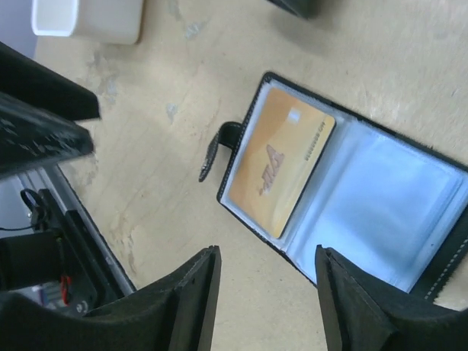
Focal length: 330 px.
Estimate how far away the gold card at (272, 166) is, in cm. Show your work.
Actual size ≈ 8.6 cm
Edge pixels: (249, 216), (304, 102)
Apparent size = sqrt((304 - 249)^2 + (216 - 102)^2) = 127 px
Depth = focal length * actual size / apparent size = 330 * 8.6 / 127 = 22.3 cm
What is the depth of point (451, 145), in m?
0.162
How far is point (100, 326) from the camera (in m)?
0.048
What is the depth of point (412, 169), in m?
0.165
